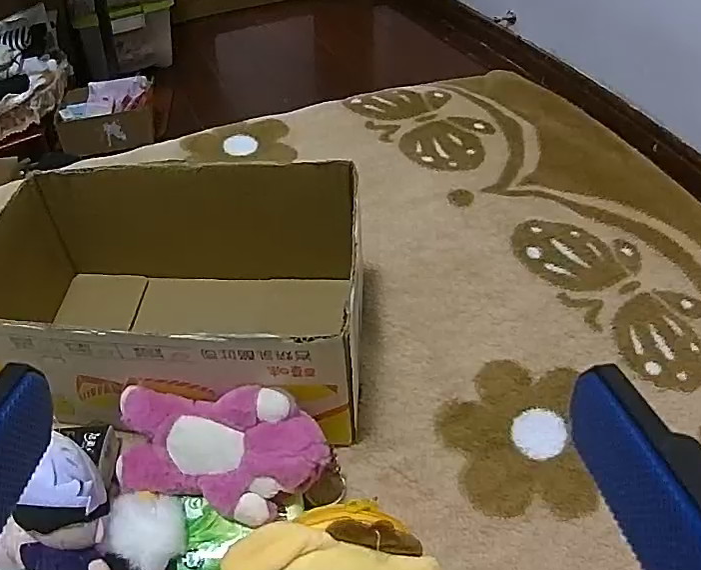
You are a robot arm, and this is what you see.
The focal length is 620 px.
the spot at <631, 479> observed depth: 0.089m.
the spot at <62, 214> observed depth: 0.432m.
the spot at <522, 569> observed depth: 0.321m.
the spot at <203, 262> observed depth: 0.461m.
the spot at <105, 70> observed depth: 1.526m.
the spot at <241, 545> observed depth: 0.277m.
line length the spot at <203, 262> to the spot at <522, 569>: 0.312m.
